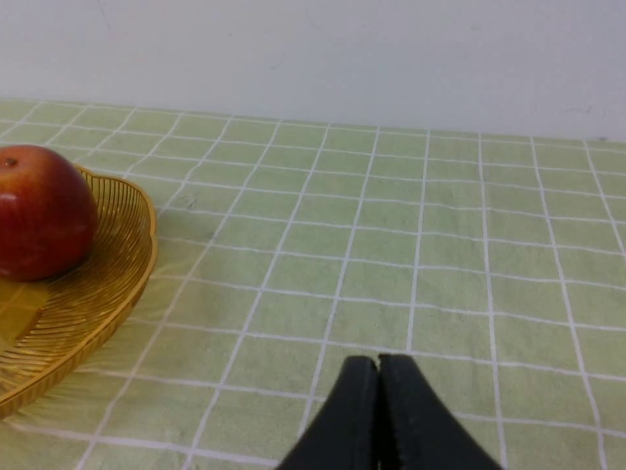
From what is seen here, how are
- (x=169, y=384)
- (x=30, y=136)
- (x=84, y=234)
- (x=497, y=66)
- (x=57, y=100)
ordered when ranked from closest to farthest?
(x=169, y=384) → (x=84, y=234) → (x=497, y=66) → (x=30, y=136) → (x=57, y=100)

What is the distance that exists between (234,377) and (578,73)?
0.373 metres

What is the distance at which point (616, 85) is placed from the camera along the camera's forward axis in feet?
1.564

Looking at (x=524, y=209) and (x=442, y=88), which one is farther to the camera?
(x=442, y=88)

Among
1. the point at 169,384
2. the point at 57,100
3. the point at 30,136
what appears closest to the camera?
the point at 169,384

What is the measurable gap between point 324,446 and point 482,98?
1.556 feet

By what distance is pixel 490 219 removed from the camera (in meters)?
0.416

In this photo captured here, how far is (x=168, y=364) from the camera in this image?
0.313m

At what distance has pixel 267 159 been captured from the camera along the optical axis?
494 millimetres

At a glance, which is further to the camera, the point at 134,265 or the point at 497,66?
the point at 497,66

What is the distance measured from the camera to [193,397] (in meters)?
0.295

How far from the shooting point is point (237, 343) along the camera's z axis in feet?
1.062

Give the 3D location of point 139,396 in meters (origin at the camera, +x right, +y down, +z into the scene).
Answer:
(-0.084, 0.079, 0.296)

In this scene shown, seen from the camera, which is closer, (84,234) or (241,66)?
(84,234)

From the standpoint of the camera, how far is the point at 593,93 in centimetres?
48.5

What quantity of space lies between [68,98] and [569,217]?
1.540 feet

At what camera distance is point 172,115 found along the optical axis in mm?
563

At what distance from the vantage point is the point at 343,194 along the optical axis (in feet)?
1.467

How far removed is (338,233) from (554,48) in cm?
24.0

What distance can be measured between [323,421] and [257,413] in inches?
8.16

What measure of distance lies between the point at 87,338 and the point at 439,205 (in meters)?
0.257

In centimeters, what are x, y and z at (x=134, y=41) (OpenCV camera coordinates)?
(-15.7, -17.1, 54.3)

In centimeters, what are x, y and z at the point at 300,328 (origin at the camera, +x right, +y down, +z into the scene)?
(-0.7, 5.2, 33.2)
